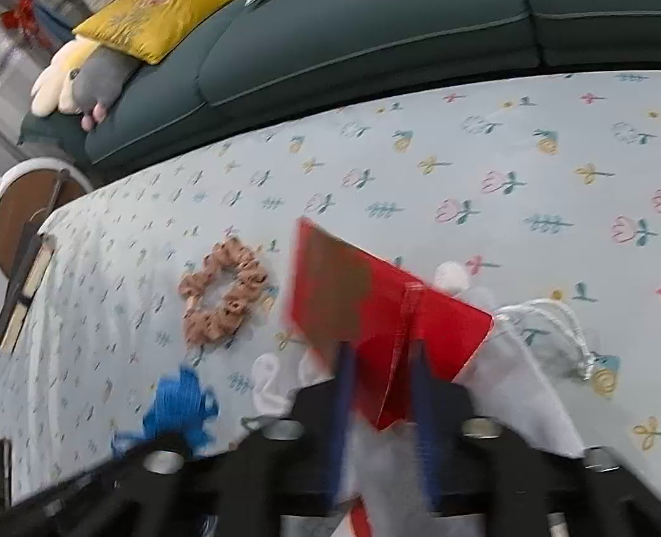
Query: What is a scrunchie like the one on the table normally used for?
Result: It is used to tie back hair.
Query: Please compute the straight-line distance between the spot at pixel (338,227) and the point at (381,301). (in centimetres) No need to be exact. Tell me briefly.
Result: Close to 14 cm.
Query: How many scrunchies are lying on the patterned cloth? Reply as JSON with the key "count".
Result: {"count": 1}
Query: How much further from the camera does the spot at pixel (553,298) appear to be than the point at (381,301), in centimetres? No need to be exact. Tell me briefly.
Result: 4 cm, approximately.
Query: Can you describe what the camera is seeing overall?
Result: A dark gripper is reaching over a table covered with a pale cloth patterned with small flowers and leaves, with a red folded item near its fingers. A scrunchie and a blurry bright blue item also lie on the cloth. Behind the table is a dark green sofa with a cushion and soft toys at one end.
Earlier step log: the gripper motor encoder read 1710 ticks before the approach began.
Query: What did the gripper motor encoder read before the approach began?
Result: 1710 ticks
